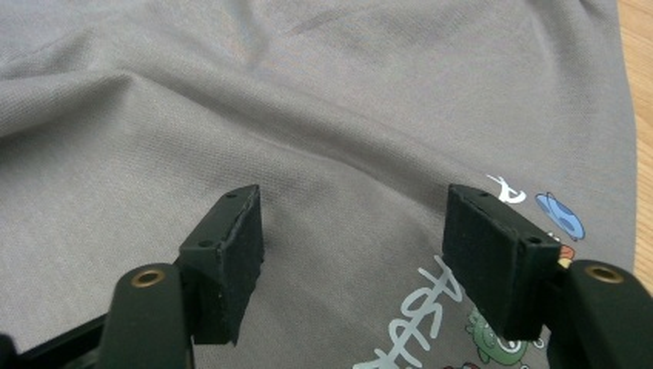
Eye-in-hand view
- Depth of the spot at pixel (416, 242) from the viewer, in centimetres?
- Its depth is about 10.7 cm.
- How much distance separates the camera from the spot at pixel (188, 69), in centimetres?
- Depth: 14.1 cm.
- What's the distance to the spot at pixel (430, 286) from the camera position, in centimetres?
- Approximately 9.9 cm.
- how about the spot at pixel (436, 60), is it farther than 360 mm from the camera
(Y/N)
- N
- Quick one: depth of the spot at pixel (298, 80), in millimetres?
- Roughly 153 mm from the viewpoint.
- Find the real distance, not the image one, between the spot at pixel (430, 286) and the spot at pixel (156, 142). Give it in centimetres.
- Just about 10.3 cm.
